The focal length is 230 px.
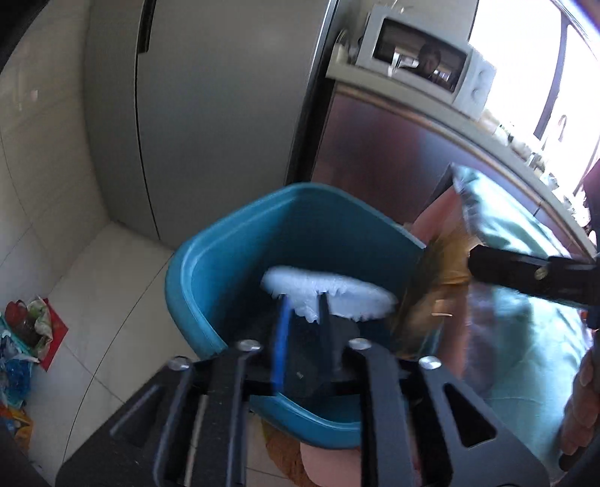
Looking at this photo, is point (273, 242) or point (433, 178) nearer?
point (273, 242)

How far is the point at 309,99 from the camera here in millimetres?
436

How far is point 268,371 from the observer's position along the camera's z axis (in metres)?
0.070

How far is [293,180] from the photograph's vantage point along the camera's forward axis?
616 mm

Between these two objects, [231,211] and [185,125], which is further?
[231,211]

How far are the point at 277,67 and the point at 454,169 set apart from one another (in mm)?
387

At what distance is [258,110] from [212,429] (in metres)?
0.521

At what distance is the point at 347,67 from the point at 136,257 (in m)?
1.063

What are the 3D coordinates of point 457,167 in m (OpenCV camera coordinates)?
(0.281, -0.136, 0.334)

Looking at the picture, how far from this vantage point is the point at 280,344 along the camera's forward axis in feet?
0.277

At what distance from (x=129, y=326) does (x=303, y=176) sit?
82.8cm

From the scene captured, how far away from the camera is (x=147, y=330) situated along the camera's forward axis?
0.665 metres

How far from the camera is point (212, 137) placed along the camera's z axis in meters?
0.503

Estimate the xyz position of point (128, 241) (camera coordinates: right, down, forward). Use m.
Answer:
(-0.839, -0.001, 0.883)

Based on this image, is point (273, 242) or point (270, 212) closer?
point (270, 212)

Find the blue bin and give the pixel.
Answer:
(233, 262)

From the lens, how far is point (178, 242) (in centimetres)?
85.1

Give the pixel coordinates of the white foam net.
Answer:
(330, 292)

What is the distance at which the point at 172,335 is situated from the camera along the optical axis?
686 millimetres
